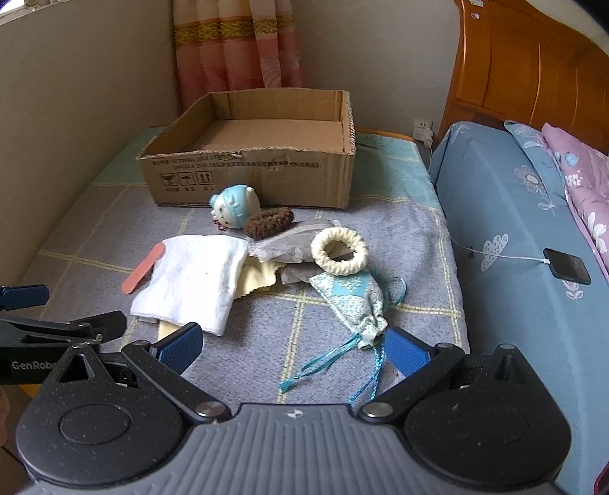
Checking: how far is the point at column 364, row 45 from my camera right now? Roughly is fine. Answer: approximately 83 centimetres
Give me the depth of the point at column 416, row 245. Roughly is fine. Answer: approximately 28 centimetres
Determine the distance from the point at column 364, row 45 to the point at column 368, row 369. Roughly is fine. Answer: approximately 113 centimetres
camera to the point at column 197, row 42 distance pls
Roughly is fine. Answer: approximately 56 centimetres
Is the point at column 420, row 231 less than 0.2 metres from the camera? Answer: no
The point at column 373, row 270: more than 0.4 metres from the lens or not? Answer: no
